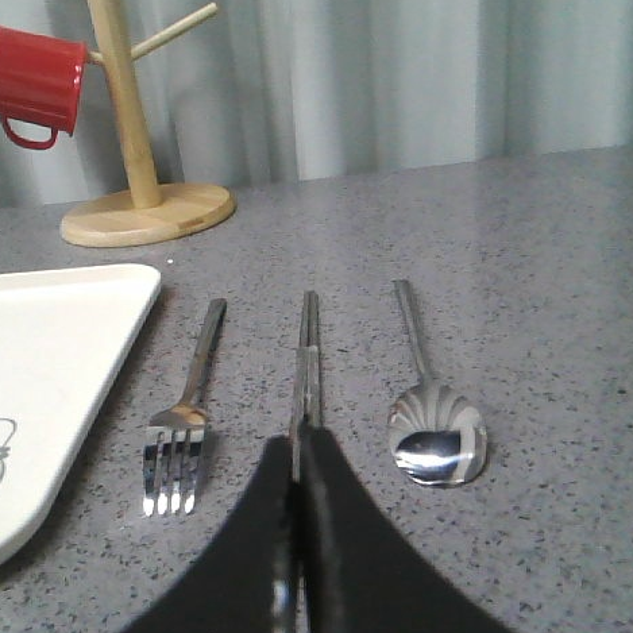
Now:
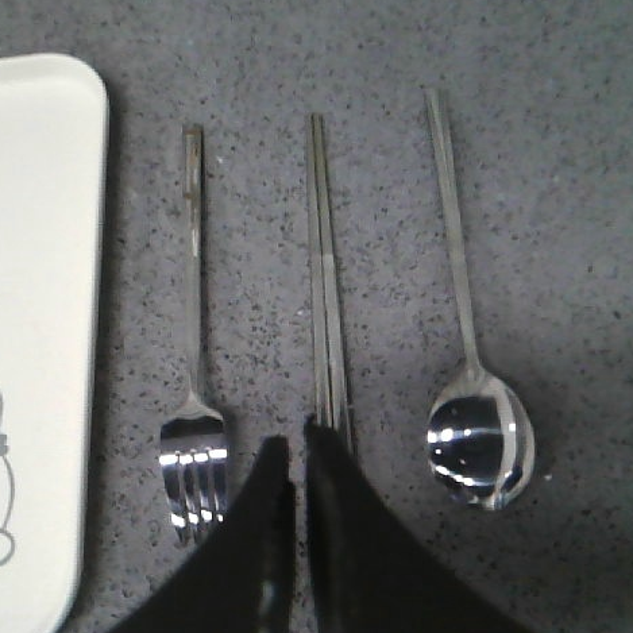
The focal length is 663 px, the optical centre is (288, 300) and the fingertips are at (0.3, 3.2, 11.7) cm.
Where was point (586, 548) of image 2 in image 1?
[546, 510]
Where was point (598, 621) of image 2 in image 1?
[566, 561]
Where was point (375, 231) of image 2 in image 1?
[353, 341]
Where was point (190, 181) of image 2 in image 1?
[211, 322]
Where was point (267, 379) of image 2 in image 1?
[251, 415]
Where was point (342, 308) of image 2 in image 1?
[321, 376]
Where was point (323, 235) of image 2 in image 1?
[310, 337]
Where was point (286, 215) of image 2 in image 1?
[283, 336]
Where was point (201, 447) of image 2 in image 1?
[183, 427]
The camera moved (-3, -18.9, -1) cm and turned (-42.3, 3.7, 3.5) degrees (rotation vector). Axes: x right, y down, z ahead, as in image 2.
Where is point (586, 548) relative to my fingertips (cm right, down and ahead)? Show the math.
Same point in image 1: (546, 510)
Lens distortion: small
Without the rotation = (546, 510) rotated by (42.3, -3.7, -3.5) degrees = (506, -21)
Disparity in y = -21 - 548 = -569 px
Pixels from centre = -21 - 300 = -321 px
Depth = (focal length * move down - pixels from centre * move ahead) / disparity = (663 * (-18.9) - (-321) * (-1)) / (-569) = (-12530.7 - 321) / (-569) = -12851.7 / (-569) = 22.6 cm
Right of the camera: about 10.0 cm
Down from the camera: about 8.3 cm
From the fingertips = (right, down, depth) - fingertips = (10.0, 8.3, 22.6) - (0.3, 3.2, 11.7) = (9.7, 5.1, 10.9) cm
Is that point where the fingertips would close? no
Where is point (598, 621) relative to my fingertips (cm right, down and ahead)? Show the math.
Same point in image 1: (566, 561)
Lens distortion: small
Without the rotation = (566, 561) rotated by (42.3, -3.7, -3.5) degrees = (516, 32)
Disparity in y = 32 - 621 = -589 px
Pixels from centre = 32 - 300 = -268 px
Depth = (focal length * move down - pixels from centre * move ahead) / disparity = (663 * (-18.9) - (-268) * (-1)) / (-589) = (-12530.7 - 268) / (-589) = -12798.7 / (-589) = 21.7 cm
Right of the camera: about 10.0 cm
Down from the camera: about 10.4 cm
From the fingertips = (right, down, depth) - fingertips = (10.0, 10.4, 21.7) - (0.3, 3.2, 11.7) = (9.7, 7.2, 10.0) cm
Is that point where the fingertips would close? no
